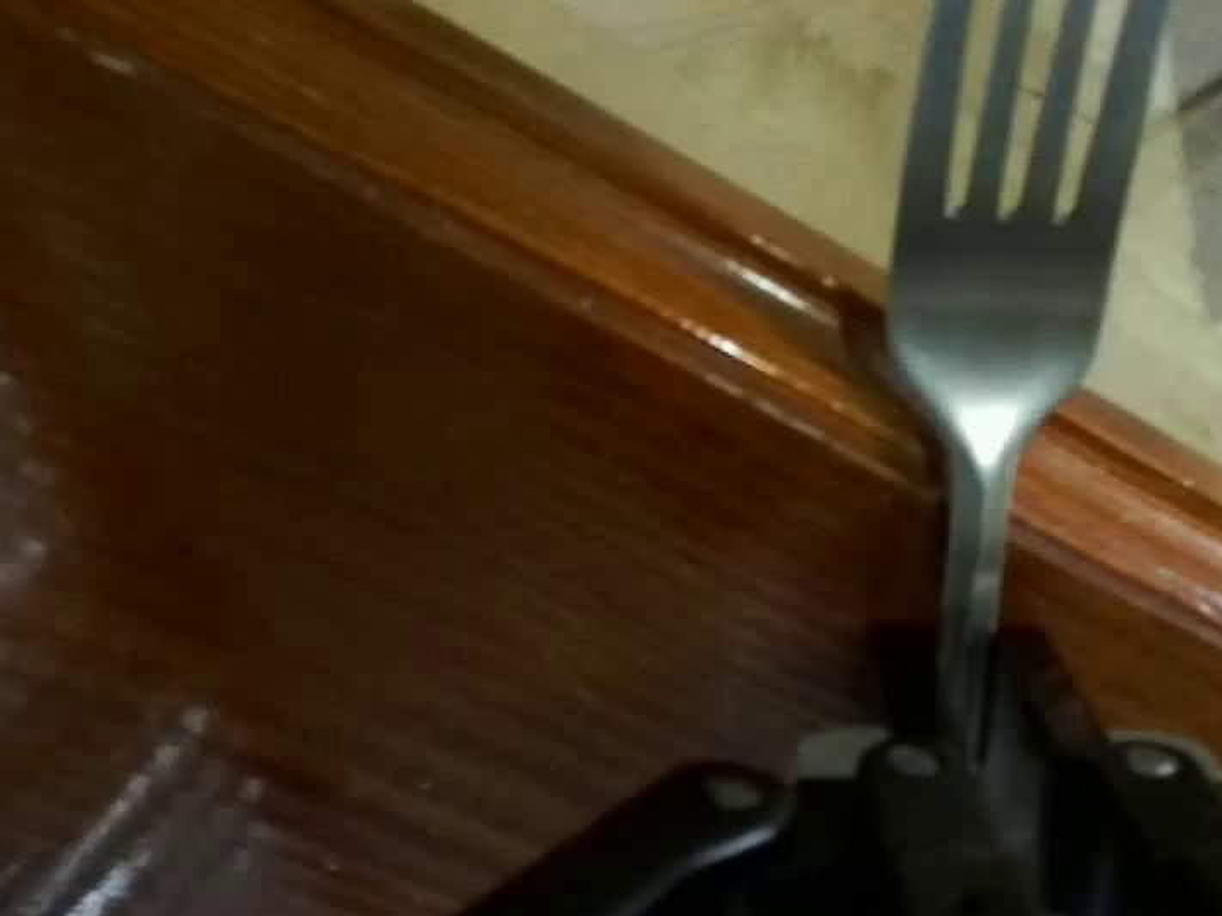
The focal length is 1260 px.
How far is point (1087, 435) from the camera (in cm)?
17.2
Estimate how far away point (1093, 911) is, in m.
0.131
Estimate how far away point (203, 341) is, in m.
0.149
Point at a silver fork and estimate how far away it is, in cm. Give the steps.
Position in the image: (1001, 274)
Endpoints: (889, 321), (1091, 363)
Size in pixels = √((1091 - 889)² + (363 - 321)²) = 206 px
Physical size ≈ 2.5 cm
Depth = focal length · physical size / size in pixels = 1260 · 2.5 / 206 = 15.3 cm
